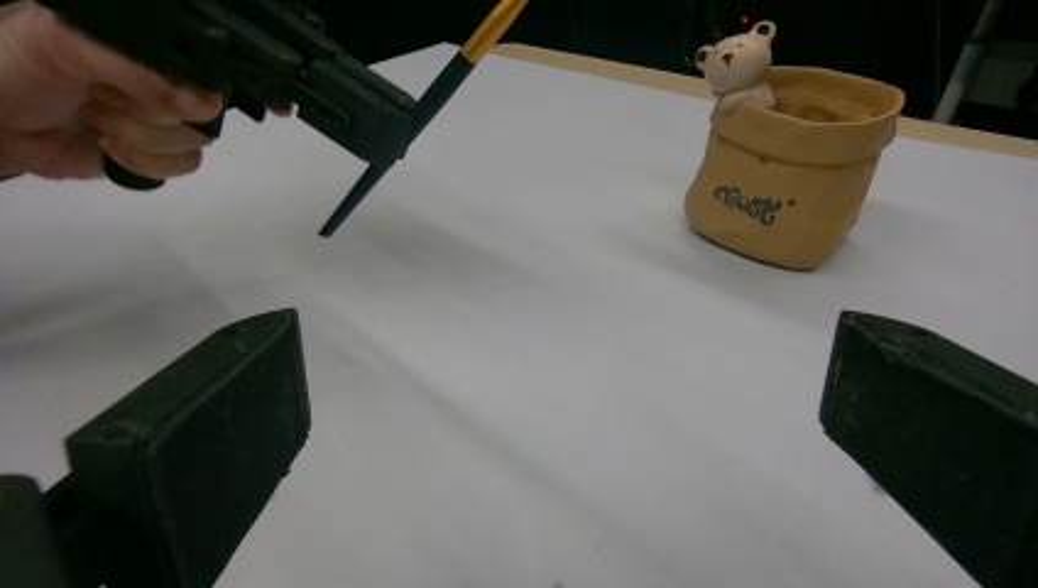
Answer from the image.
how wide would u say the pot is
Round it.

Roughly 7 cm.

Report the depth value at the pot. Round it.

Roughly 23 cm.

